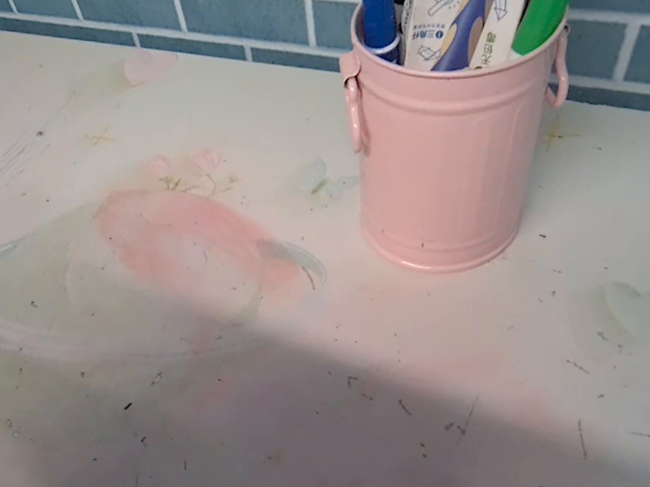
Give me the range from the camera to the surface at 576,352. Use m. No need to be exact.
0.32
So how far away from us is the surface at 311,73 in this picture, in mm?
519
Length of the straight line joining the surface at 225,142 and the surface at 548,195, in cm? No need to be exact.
23
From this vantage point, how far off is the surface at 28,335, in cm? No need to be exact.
36
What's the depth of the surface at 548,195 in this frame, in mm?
396
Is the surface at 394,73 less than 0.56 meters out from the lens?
yes
